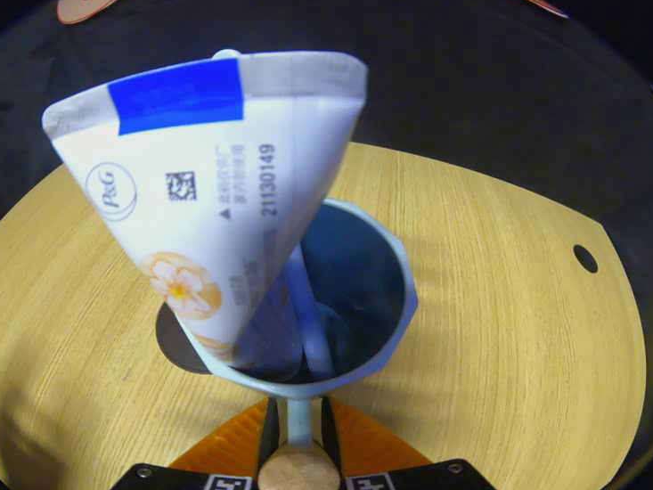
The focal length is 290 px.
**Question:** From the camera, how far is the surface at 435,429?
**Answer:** About 13.6 centimeters from the camera.

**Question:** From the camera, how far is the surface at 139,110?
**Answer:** About 2.9 centimeters from the camera.

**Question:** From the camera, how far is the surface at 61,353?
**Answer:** About 14.4 centimeters from the camera.

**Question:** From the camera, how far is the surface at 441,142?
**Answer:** About 36.2 centimeters from the camera.

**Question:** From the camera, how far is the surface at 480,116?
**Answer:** About 29.8 centimeters from the camera.

